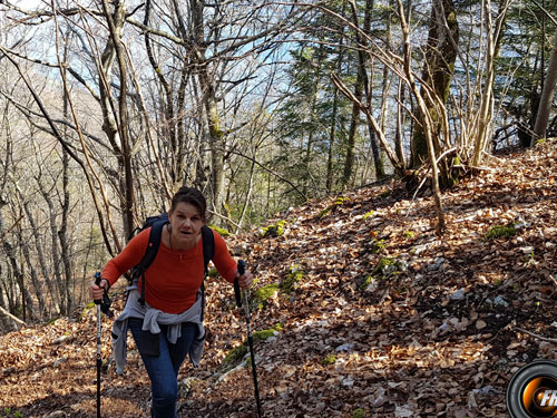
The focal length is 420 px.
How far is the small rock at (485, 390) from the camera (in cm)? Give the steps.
Opposite edges: (472, 392), (496, 388)
Physical size ≈ 17.2 cm
Size in pixels = √((496 − 472)² + (392 − 388)²) = 24 px
Distance = focal length × physical size / size in pixels = 420 × 17.2 / 24 = 301.0 cm
